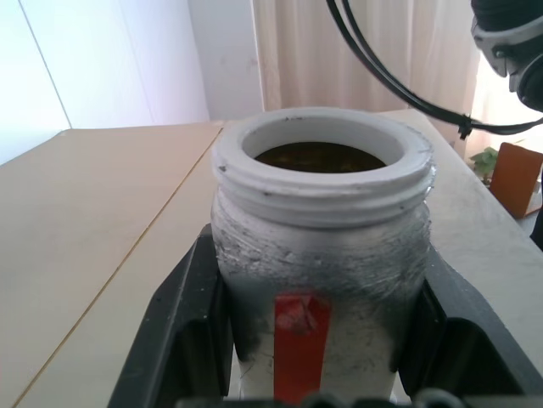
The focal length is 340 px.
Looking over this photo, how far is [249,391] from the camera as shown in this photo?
0.080 metres

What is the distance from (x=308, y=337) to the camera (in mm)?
62

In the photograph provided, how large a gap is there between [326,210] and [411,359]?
4.2cm

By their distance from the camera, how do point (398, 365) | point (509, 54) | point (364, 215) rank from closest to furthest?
point (364, 215)
point (398, 365)
point (509, 54)

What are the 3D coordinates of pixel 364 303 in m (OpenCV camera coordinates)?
(0.016, 0.017, 0.059)

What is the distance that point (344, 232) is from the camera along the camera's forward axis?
2.12 inches

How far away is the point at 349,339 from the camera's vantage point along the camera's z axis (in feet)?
0.206

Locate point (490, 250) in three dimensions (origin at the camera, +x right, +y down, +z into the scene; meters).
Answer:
(0.201, 0.041, 0.303)

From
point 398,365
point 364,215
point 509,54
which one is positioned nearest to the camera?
point 364,215

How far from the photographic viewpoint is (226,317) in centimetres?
6.8

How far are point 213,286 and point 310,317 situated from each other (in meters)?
0.019

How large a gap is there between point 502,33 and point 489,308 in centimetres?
22.4

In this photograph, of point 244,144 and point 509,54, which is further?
point 509,54

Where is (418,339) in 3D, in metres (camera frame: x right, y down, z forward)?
(0.030, 0.027, 0.067)

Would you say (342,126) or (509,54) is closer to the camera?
(342,126)

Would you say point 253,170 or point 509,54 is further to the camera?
point 509,54

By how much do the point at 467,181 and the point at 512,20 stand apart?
0.239 m

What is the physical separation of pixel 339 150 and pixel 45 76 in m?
0.916

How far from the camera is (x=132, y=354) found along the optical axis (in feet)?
0.185

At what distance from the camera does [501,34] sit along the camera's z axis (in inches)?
8.31

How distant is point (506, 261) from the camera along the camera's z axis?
28.8 centimetres

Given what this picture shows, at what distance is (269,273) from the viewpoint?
0.191 feet
